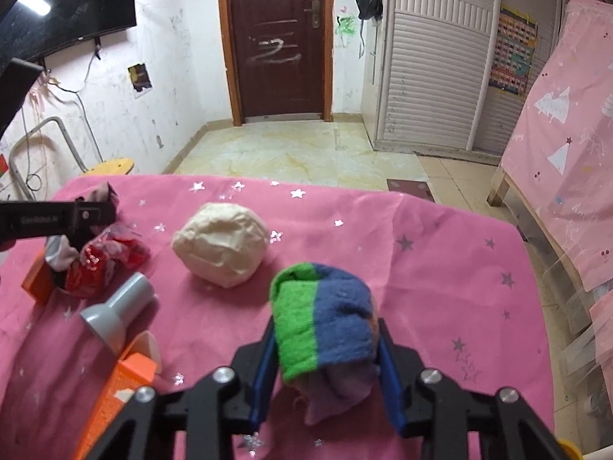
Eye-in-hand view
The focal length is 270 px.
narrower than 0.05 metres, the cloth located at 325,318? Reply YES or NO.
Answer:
YES
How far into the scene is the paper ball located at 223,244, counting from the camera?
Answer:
approximately 0.133 metres
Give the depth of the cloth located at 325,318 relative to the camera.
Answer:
approximately 0.092 metres
